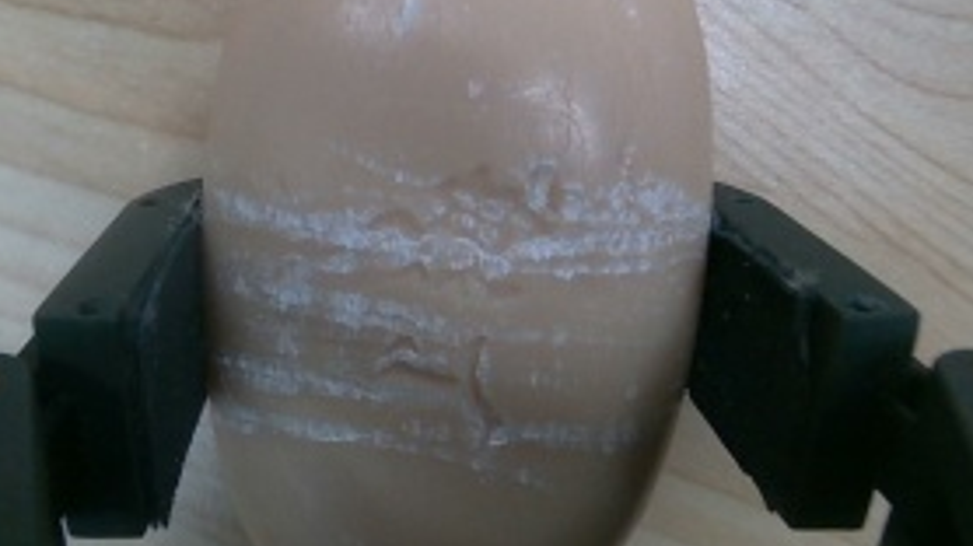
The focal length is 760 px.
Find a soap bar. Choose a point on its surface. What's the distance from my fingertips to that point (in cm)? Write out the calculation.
Where the fingertips would meet: pixel (457, 253), depth ≈ 11.2 cm
Soap bar: pixel (456, 183), depth ≈ 7.2 cm
Forward = object depth - fingertip depth = 7.2 - 11.2 = -4.0 cm
Right of the fingertips ≈ -0.3 cm
Down from the fingertips ≈ -0.9 cm
Straight-line distance = √(forward² + right² + down²) = √((-4.0)² + (-0.3)² + (-0.9)²) = 4.1 cm
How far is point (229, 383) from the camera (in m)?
0.083
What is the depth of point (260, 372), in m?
0.080
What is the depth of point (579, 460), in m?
0.079
